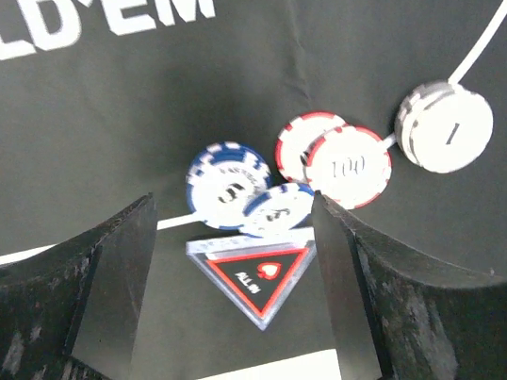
> Which way should the end effector shift to line up with the blue-edged chip at pixel x=281, y=207, left or right? Answer in a sentence.
To reach the blue-edged chip at pixel x=281, y=207, the hand has to go right.
> How far must you still advance to be level with the blue-edged chip at pixel x=281, y=207? Answer in a sentence.
Projected onto the approach axis, the distance from the fingertips to the blue-edged chip at pixel x=281, y=207 comes to 15 millimetres.
